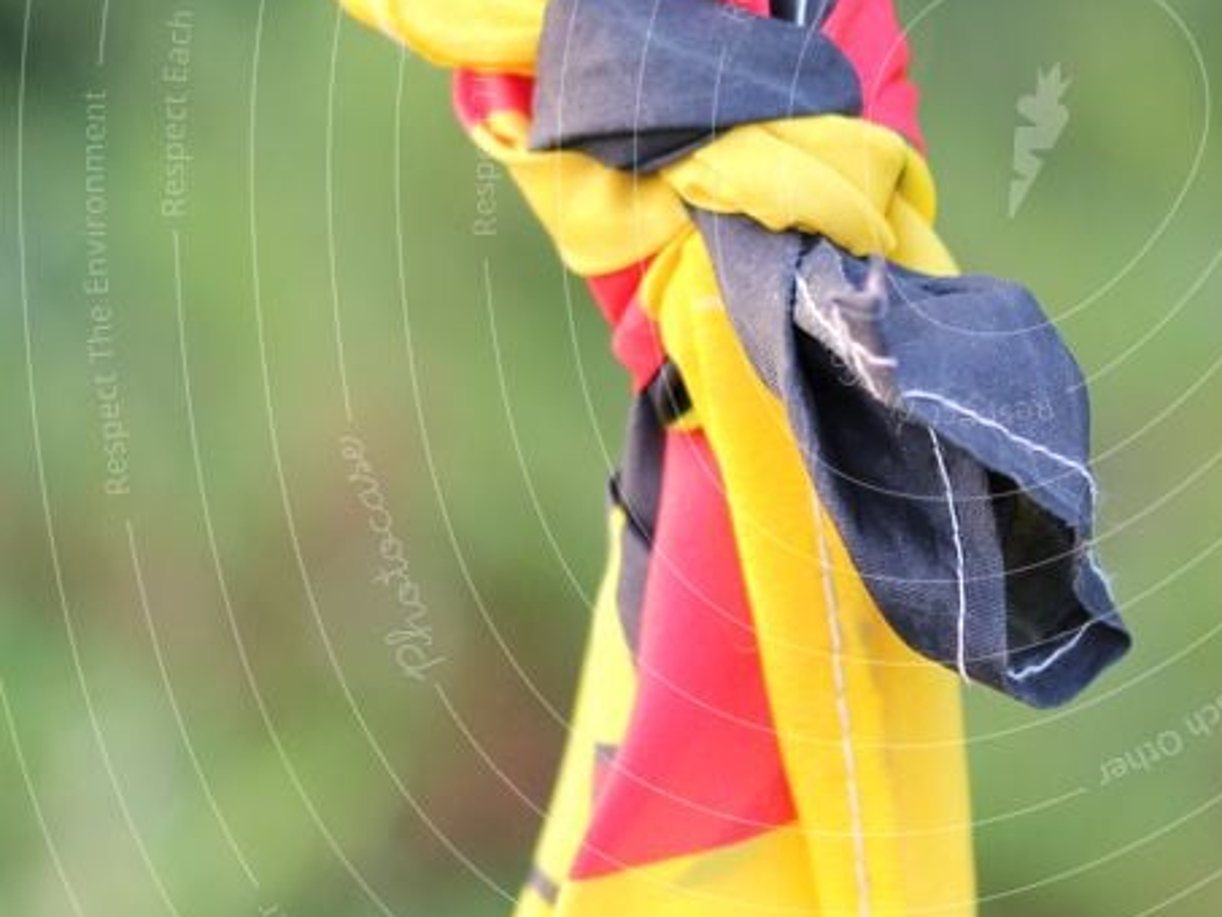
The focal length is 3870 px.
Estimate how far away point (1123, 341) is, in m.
0.637
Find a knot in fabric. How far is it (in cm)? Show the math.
Location: (724, 109)
Opposite edges: (546, 17), (929, 217)
Apparent size = sqrt((929 - 546)^2 + (217 - 17)^2) = 432 px
Actual size ≈ 5.5 cm
Depth = focal length * actual size / apparent size = 3870 * 5.5 / 432 = 49.3 cm
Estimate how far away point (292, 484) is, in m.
0.651
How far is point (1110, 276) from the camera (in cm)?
63.8
